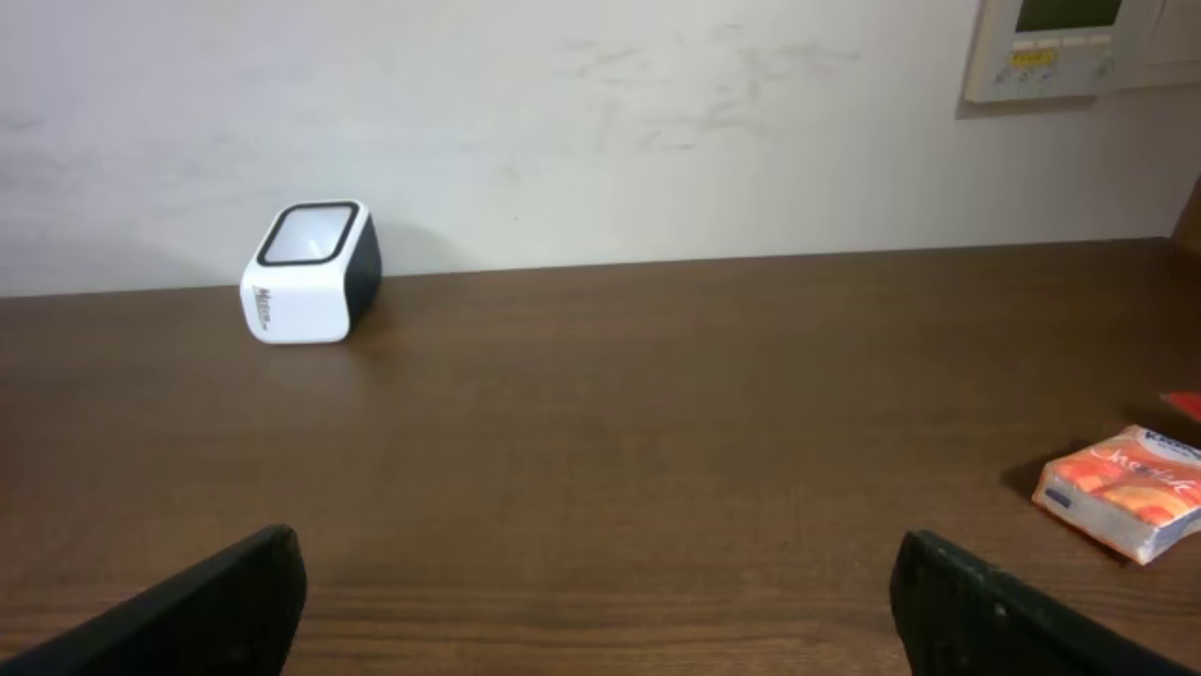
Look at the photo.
### If a gradient fades the image to black at its top edge, which of the orange packet near 1119,489 or the white barcode scanner would be dimmed more?
the white barcode scanner

### Taking min over x of the image's centre point and the orange packet near 1119,489, which would be picked, the object or the centre?
the centre

### Relative to the orange packet near 1119,489, is steering to the left a move toward or away from it?
away from

### Which fits the blank to make this false, farther from or closer to: 'the white barcode scanner is ___ the camera than the orange packet near 1119,489'?
closer to

### Where would the white barcode scanner land, top or bottom, once the image is given a quarter-turn clockwise?
top

